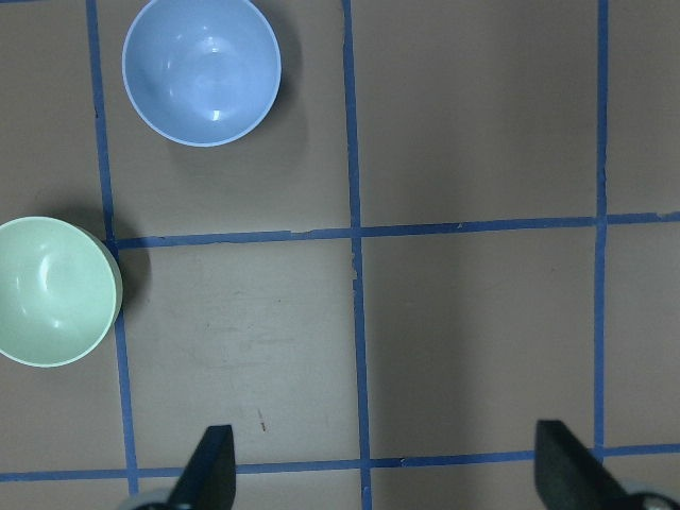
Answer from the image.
Input: Estimate how far point 659,323 lies from point 652,214 in the physical scene. In cm, please.
Output: Estimated: 11.0 centimeters.
Input: Distance between point 626,170 and point 475,37 please
In cm, please.
Output: About 19.5 centimeters.
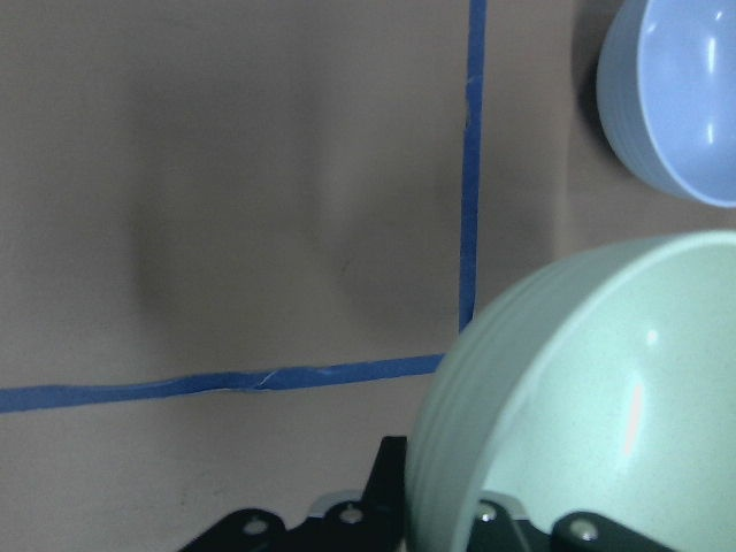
Input: Estimate how far point 458,344 lies from point 438,536 in the physical scene. In cm, please.
Output: Estimated: 4.7 centimeters.
Input: Distance between point 481,429 and point 714,47 please
In cm, please.
Output: About 31.2 centimeters.
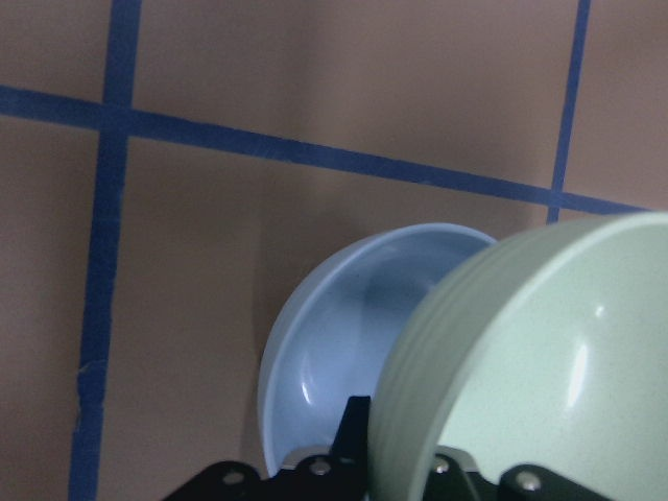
Input: Estimate how far point 235,158 lies from point 304,105 in the physical scene. In cm, please.
Output: Estimated: 3.9 centimeters.
Input: Distance between point 329,286 and point 509,402 please
In cm, please.
Output: About 8.3 centimeters.
